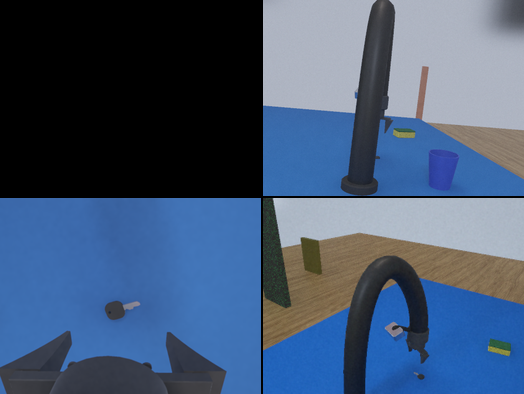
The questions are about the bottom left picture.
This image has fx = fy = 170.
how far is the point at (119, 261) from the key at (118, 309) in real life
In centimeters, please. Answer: 6.1 centimeters
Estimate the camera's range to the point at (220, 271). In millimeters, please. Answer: 204 millimeters
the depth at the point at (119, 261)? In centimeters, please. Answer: 20.3 centimeters
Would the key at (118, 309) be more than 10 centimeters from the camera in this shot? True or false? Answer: true
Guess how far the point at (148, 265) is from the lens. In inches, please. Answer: 8.0 inches
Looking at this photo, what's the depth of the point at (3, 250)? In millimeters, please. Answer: 202 millimeters
